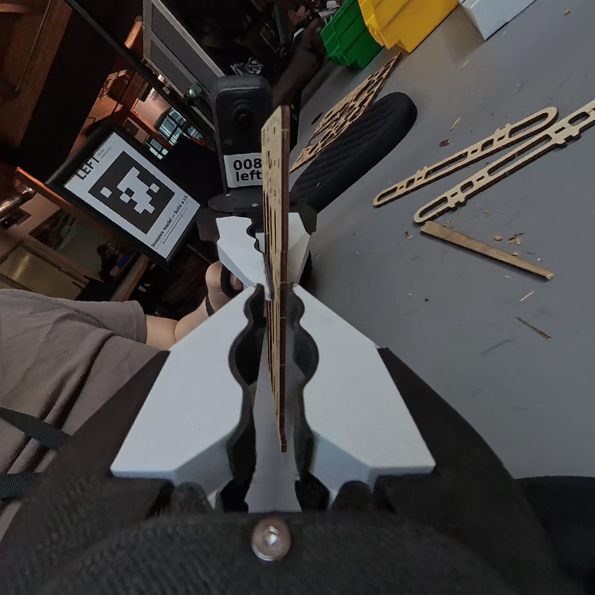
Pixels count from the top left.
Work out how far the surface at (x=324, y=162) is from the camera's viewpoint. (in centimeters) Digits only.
43.3
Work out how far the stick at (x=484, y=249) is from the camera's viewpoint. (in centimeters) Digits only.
18.1
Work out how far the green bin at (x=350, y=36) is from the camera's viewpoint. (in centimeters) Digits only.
68.0
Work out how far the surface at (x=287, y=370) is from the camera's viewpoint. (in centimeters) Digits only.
24.3
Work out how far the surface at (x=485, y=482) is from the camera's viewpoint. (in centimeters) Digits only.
6.2
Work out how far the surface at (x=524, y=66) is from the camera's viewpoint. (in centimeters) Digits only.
26.5
